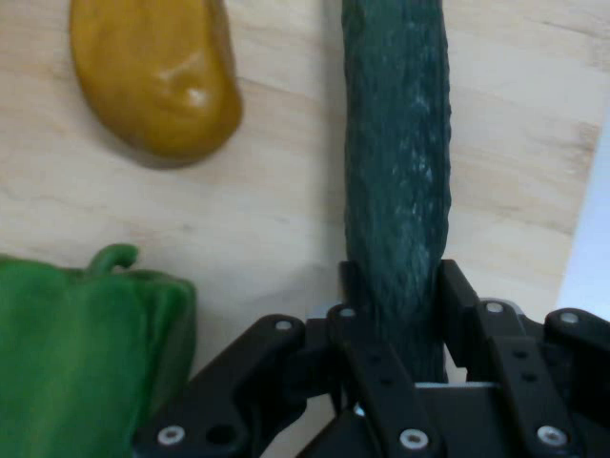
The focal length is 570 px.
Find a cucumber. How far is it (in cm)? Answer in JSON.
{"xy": [396, 62], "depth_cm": 18.8}
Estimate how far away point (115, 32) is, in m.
0.195
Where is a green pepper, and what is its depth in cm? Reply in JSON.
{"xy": [98, 339], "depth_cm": 16.2}
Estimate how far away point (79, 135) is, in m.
0.238
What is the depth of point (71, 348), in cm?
16.2
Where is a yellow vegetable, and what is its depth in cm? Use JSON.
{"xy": [153, 59], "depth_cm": 19.3}
